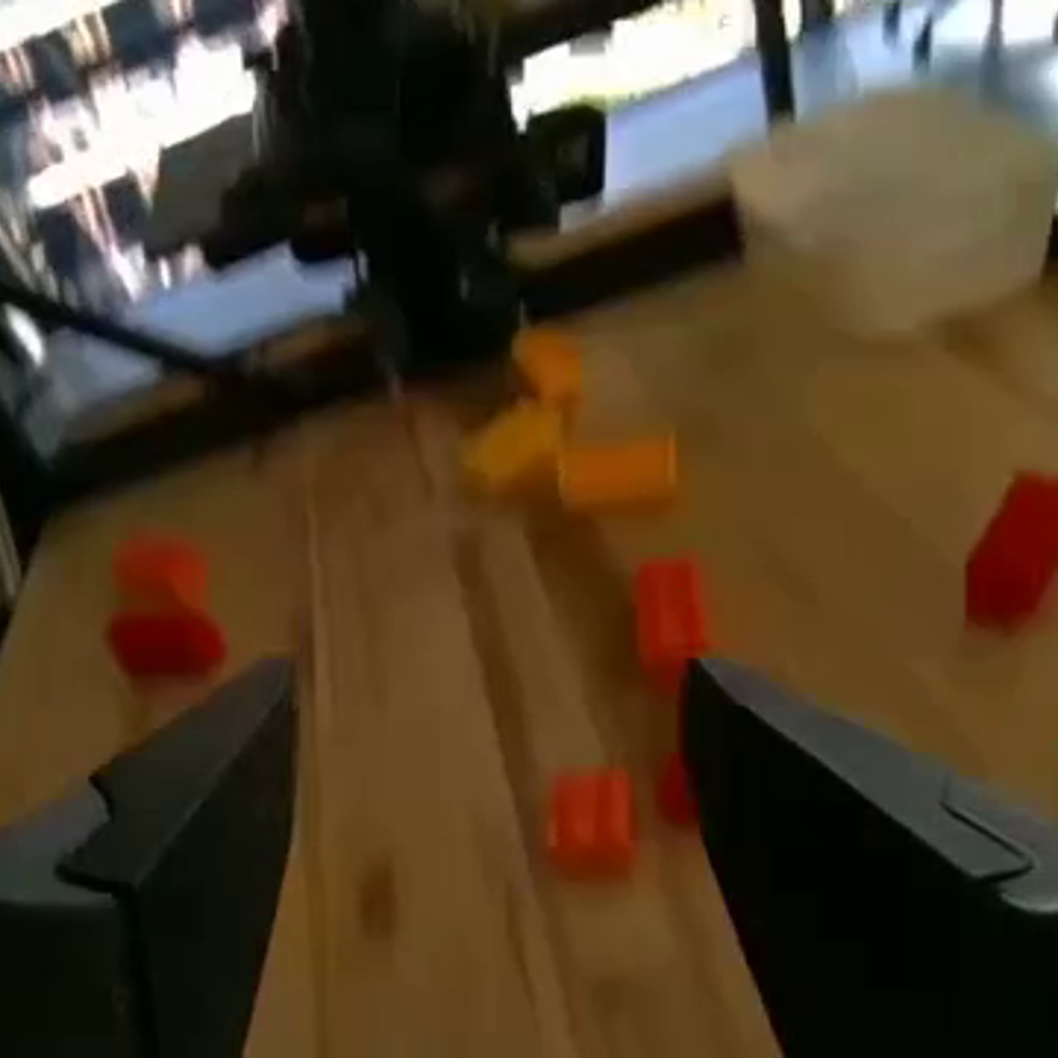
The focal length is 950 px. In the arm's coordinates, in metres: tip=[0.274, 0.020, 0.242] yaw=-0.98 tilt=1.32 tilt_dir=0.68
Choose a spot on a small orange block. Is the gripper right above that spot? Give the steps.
Small orange block: pixel (592, 797)
Where the gripper would land: below the image
Offset right in the image ~ -0.020 m
Offset up in the image ~ 0.169 m
Image right, in the arm's axes = (cos(yaw), sin(yaw)) = (cos(-0.98), sin(-0.98)) = (0.557, -0.830)
Image up, in the arm's axes = (-sin(yaw), cos(yaw)) = (0.830, 0.557)
Move = offset right * image right + offset up * image up = -0.020 * (0.557, -0.830) + 0.169 * (0.830, 0.557) = (0.129, 0.111) m
Goal = tip + move = (0.274, 0.020) + (0.129, 0.111) = (0.403, 0.131) m
Length of the move = sqrt(0.129**2 + 0.111**2) = 0.170 m
Lined up (within 0.02 m)? 0.170 >= 0.02, so no
